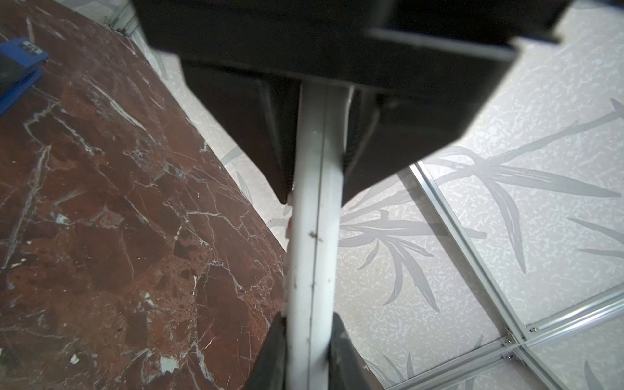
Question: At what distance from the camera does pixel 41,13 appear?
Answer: about 34.4 cm

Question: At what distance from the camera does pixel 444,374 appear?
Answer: about 61.0 cm

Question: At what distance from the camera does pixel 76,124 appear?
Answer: about 28.9 cm

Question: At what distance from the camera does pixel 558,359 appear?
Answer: about 51.1 cm

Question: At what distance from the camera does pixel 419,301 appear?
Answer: about 61.2 cm

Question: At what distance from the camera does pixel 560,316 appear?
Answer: about 55.0 cm

